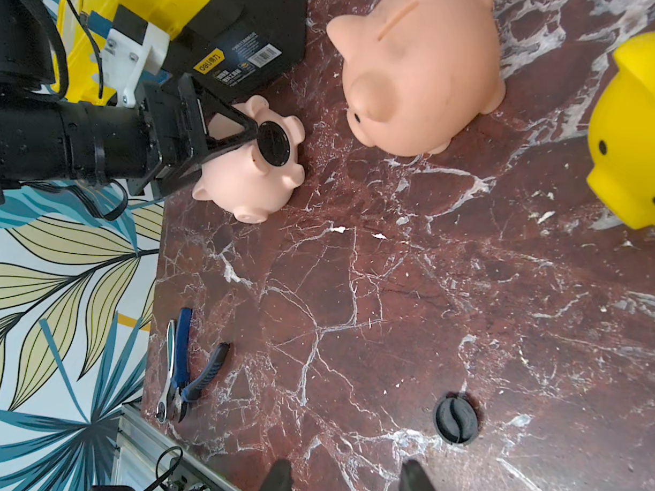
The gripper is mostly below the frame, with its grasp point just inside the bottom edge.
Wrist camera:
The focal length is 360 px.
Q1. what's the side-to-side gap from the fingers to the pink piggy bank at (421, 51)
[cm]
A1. 4.8cm right, roughly.

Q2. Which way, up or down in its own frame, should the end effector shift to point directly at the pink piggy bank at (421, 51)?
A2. Move up.

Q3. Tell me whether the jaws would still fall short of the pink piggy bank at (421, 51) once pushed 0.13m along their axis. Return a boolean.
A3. true

